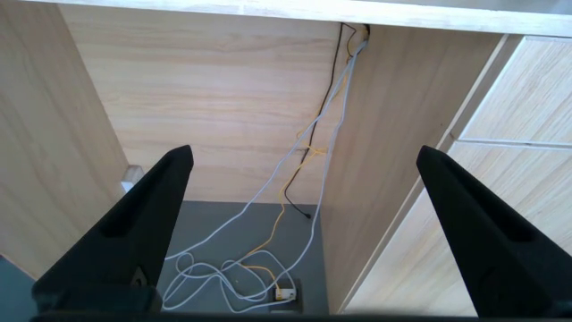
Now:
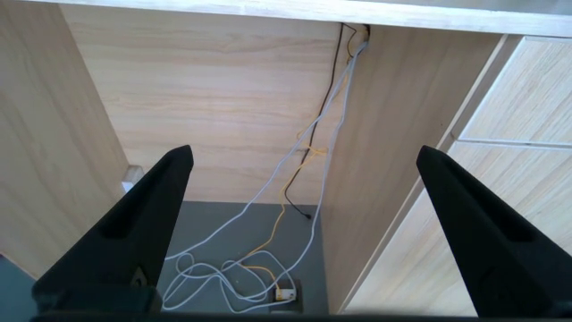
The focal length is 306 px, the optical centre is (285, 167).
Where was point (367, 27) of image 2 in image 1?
[367, 26]
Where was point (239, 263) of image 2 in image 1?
[239, 263]
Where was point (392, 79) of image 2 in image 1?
[392, 78]
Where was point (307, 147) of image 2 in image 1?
[307, 146]
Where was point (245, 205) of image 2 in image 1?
[245, 204]
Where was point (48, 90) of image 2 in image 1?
[47, 90]
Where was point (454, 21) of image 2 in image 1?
[454, 21]
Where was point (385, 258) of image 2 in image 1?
[385, 258]
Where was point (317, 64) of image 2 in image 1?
[317, 64]
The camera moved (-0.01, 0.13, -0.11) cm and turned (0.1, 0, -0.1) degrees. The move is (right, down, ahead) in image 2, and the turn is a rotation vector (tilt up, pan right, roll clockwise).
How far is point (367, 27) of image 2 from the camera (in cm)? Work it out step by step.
Same point in image 1: (367, 26)
Lens distortion: small
Without the rotation = (367, 26) rotated by (-0.1, 0, 0.1) degrees = (367, 27)
Disparity in x = 367 - 367 = 0 px, too small to triangulate
Estimated depth ≈ 76.2 cm
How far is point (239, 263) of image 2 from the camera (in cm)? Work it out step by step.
Same point in image 1: (239, 263)
Lens distortion: small
Without the rotation = (239, 263) rotated by (-0.1, 0, 0.1) degrees = (239, 264)
Disparity in y = 264 - 263 = 1 px, too small to triangulate
Estimated depth ≈ 114.2 cm
